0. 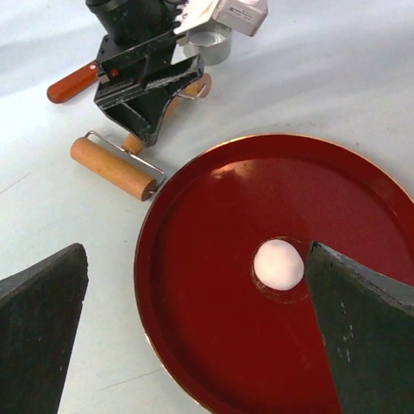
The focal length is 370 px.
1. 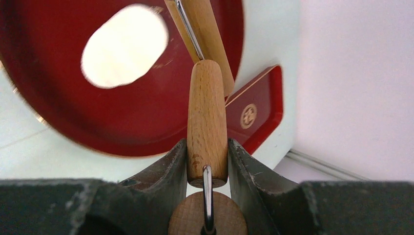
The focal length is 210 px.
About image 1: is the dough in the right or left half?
Left

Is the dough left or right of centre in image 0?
Right

